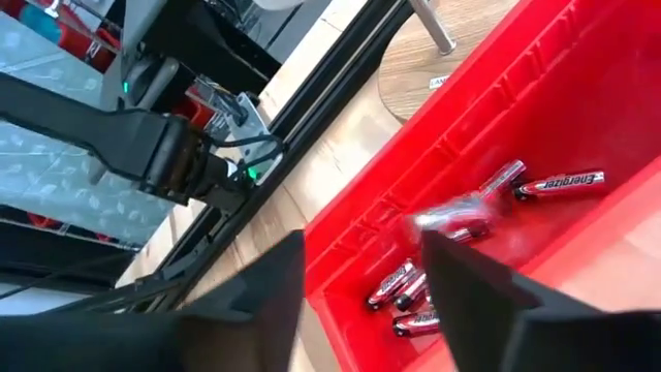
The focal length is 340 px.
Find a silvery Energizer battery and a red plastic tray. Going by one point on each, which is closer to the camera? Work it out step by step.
Silvery Energizer battery: pixel (396, 279), depth: about 24.5 cm
Red plastic tray: pixel (547, 101), depth: about 21.5 cm
Comparison: 21.5 < 24.5
Closer: red plastic tray
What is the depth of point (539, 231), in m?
0.208
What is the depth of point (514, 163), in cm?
22.2
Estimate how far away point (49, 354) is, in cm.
3.5
